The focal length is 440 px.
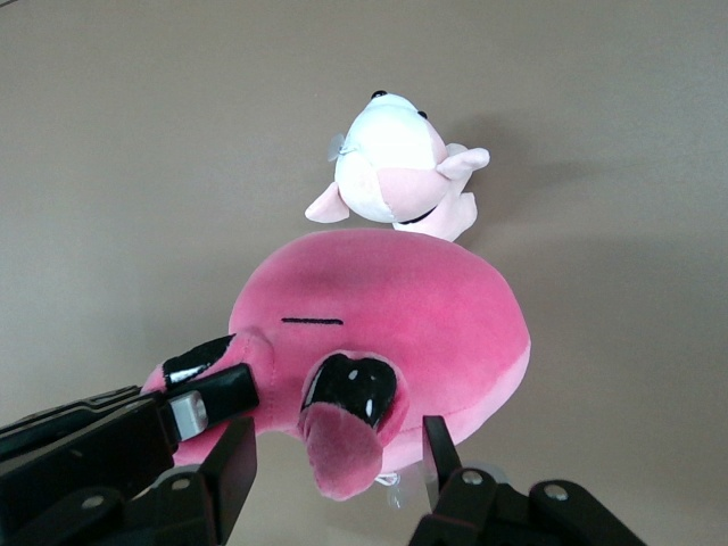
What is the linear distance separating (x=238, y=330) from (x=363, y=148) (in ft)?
0.69

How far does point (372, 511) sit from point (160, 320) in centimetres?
46.2

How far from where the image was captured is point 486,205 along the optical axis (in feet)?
1.64

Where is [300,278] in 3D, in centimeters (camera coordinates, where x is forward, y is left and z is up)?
(22.9, 3.4, -0.2)

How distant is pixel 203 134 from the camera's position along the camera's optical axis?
64.3cm

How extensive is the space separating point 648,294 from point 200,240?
1.965 ft

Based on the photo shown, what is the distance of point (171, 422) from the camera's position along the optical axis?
17.2 centimetres

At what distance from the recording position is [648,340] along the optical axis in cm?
45.8

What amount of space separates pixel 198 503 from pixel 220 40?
64.8 centimetres

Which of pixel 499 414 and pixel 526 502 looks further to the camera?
pixel 499 414

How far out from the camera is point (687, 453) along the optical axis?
46.2 cm

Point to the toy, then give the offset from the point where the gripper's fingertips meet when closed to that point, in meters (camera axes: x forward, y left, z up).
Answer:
[397, 307], offset (0.050, -0.026, 0.044)

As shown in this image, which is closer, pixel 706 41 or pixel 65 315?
pixel 706 41

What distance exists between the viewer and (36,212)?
0.84m

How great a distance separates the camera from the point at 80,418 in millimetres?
163

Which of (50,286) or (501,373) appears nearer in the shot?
(501,373)

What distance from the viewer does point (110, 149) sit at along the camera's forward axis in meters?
0.73

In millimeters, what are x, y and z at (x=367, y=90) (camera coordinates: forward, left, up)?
(532, -1, 223)
